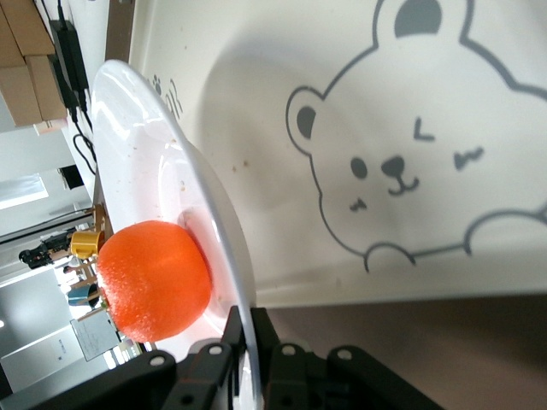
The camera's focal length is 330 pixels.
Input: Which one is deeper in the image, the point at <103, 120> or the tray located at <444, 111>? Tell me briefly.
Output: The point at <103, 120> is the farther one.
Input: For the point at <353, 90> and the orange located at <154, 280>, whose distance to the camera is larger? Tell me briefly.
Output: Probably the orange located at <154, 280>.
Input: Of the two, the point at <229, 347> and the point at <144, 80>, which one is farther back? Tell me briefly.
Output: My answer is the point at <144, 80>.
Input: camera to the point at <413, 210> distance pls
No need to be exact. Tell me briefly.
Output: I'd say 14 cm.
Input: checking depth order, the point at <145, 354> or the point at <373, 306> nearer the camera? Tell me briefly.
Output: Closer: the point at <145, 354>
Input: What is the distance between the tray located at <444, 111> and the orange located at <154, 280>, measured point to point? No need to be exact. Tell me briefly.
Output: That's roughly 17 cm.
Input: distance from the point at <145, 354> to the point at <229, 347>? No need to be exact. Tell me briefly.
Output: Roughly 3 cm in a straight line.
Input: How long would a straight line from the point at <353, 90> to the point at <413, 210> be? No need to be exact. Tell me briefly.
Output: Roughly 6 cm in a straight line.
